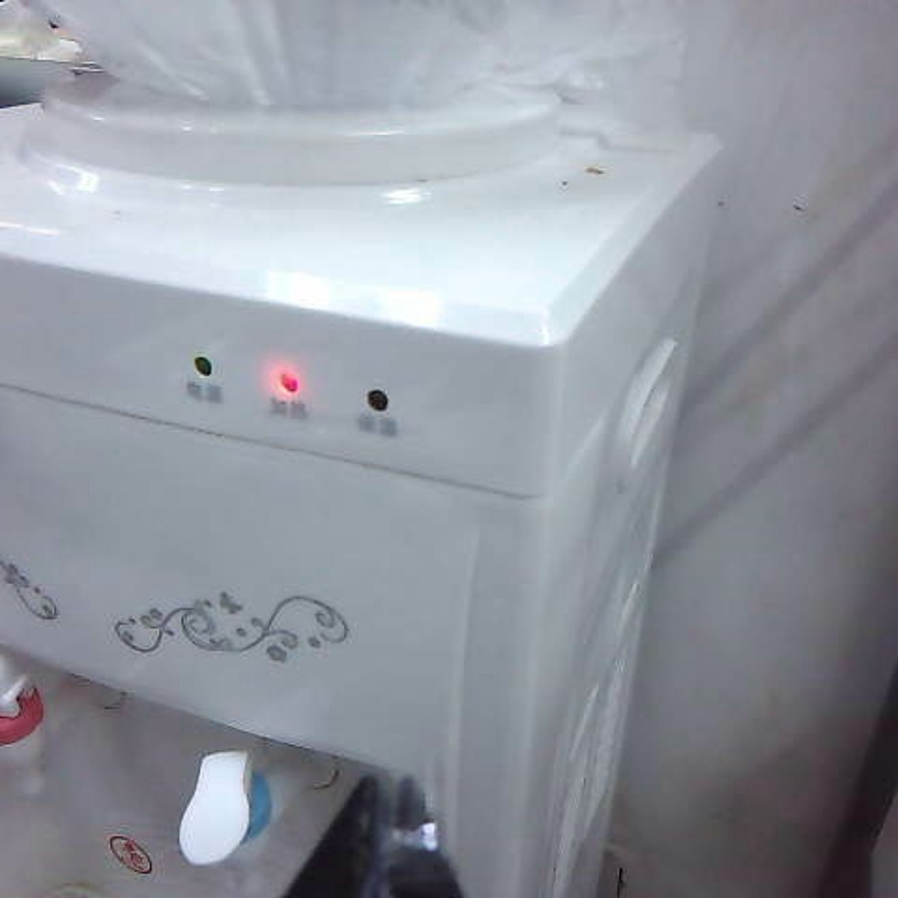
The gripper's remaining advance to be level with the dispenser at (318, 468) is 4.6 inches.
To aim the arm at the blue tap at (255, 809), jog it 2.4 inches left and 6.7 inches down.
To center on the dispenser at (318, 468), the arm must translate left.
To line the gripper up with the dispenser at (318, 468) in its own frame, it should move 1.1 inches left and 1.4 inches down.
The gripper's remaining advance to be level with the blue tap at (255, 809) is 4.6 inches.
